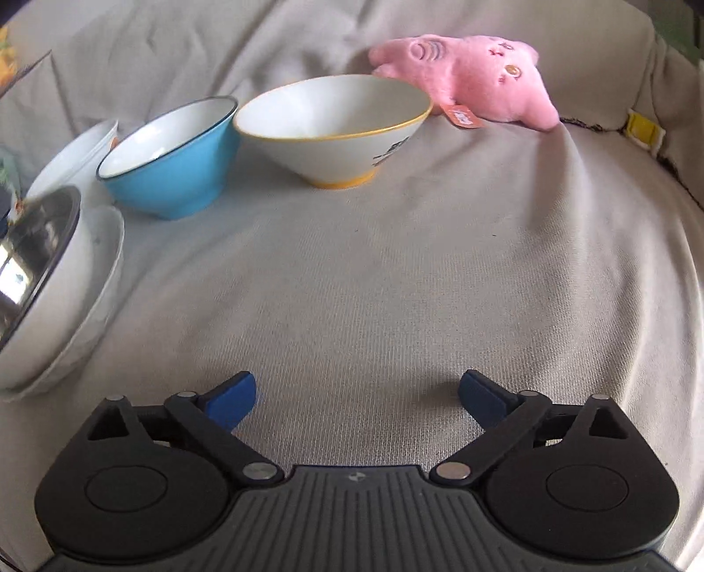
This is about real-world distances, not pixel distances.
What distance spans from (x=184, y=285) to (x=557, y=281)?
250 millimetres

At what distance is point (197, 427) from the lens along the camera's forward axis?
0.229ft

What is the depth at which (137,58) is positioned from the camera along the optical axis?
32.1 centimetres

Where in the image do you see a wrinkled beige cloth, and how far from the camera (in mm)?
(396, 264), 203 mm

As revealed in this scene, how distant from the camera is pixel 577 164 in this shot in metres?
0.254

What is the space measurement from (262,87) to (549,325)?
1.498 feet

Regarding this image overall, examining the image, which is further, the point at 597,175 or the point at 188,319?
the point at 597,175

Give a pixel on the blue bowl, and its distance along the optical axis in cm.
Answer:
(172, 159), 19.0 cm

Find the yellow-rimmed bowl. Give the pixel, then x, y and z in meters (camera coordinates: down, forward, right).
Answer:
(335, 128), at (-0.161, 0.283, -0.020)

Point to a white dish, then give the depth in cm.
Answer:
(84,284), 17.6 cm

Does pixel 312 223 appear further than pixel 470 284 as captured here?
Yes

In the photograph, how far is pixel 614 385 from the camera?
5.57 inches

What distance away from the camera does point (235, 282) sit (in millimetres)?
205

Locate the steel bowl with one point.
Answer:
[35, 247]

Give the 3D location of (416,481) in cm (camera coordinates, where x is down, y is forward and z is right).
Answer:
(3.4, 5.4, 1.1)

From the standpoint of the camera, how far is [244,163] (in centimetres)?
30.2

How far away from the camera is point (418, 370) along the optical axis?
6.39 inches

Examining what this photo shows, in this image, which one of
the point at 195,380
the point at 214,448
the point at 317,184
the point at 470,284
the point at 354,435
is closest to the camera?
the point at 214,448

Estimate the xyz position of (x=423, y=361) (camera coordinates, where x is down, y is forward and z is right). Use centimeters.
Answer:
(3.3, 16.5, 3.5)

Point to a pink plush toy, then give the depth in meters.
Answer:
(475, 79), 0.309 meters

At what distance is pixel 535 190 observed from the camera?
0.241 m

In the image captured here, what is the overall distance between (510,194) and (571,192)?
0.060 metres

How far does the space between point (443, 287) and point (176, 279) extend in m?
0.182
